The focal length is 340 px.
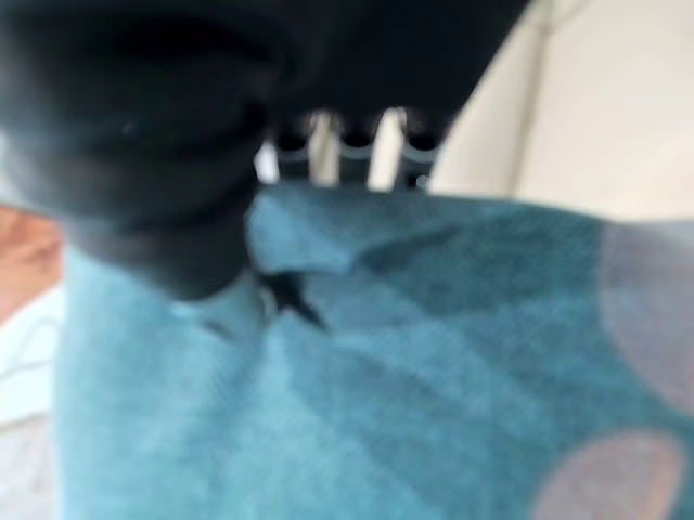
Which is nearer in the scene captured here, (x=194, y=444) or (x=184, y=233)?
(x=184, y=233)

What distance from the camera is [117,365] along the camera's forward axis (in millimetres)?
111

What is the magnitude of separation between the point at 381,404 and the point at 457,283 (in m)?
0.04

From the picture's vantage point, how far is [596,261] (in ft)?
0.33

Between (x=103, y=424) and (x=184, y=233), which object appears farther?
(x=103, y=424)

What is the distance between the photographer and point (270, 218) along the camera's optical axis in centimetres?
10.8

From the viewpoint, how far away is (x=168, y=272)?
0.07m

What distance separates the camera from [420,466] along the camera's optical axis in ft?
0.33

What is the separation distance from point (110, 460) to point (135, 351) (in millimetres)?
36

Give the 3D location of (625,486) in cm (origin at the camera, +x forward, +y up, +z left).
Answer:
(9.1, -5.7, -7.9)

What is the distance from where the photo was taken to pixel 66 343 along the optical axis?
0.375 ft

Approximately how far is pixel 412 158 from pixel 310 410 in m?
0.09

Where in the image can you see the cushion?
(433, 356)

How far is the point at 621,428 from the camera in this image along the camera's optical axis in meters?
0.09

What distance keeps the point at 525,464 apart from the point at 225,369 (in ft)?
0.30

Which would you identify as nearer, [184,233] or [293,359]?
[184,233]

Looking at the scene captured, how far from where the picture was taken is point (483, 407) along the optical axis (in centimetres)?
10.0

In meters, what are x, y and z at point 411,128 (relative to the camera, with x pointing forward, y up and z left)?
(0.101, 0.044, -0.024)
